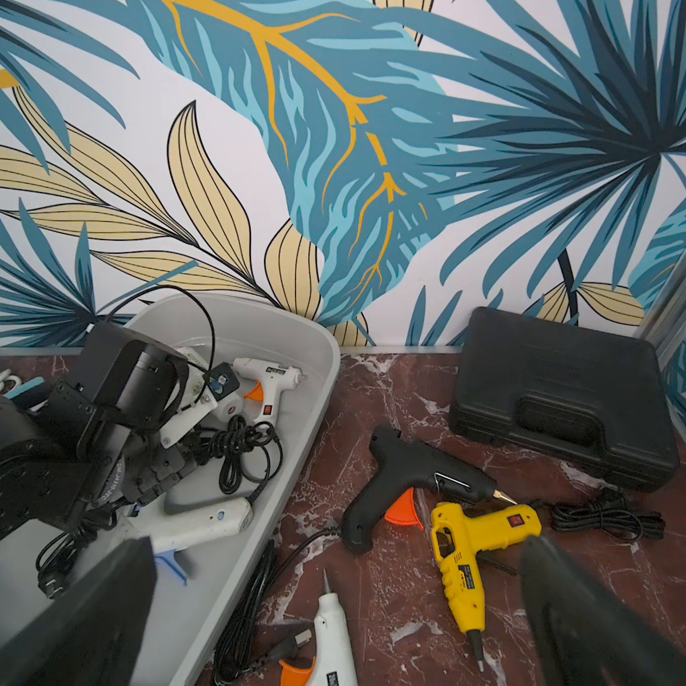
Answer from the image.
If the gripper were moved 44 cm forward, would its fingertips stop short of the black glue gun at [417, 474]? Write 1 for yes and 0 for no.
Answer: 0
From the black glue gun at [417, 474], in which camera directions and by how much does the yellow glue gun at [465, 547] lie? Left/right, up/down, forward/back please. (in centimeters)
Answer: 3.9 to the right, then 5.4 down, then 5.1 back
